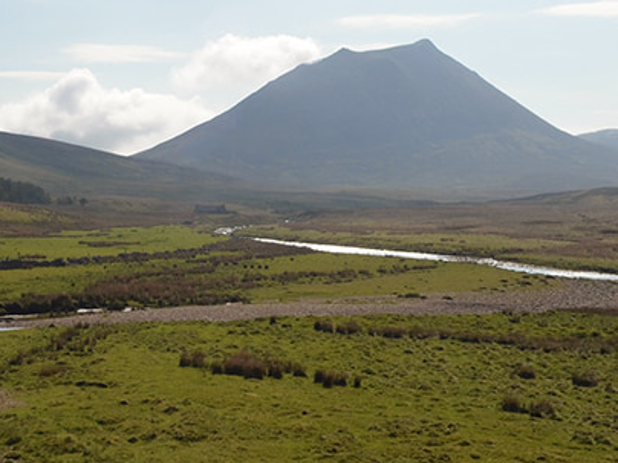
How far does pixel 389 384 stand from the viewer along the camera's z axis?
169ft

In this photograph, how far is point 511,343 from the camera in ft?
219

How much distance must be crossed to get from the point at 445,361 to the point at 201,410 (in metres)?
20.3

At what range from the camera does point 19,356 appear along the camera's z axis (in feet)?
189

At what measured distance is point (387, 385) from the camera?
5105 cm

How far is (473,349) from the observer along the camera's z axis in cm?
6385

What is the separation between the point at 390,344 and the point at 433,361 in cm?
606

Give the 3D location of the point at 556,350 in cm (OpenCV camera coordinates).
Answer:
(1662, 836, 6363)

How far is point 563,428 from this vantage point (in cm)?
4303

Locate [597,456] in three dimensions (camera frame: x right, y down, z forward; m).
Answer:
(11.88, 9.53, 38.83)

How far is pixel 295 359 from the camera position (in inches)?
2251

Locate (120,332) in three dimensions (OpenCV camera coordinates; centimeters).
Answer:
(-1466, 785, 6660)

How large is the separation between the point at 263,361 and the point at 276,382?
414 cm

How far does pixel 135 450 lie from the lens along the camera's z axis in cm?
3804

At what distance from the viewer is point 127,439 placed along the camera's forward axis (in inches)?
1562
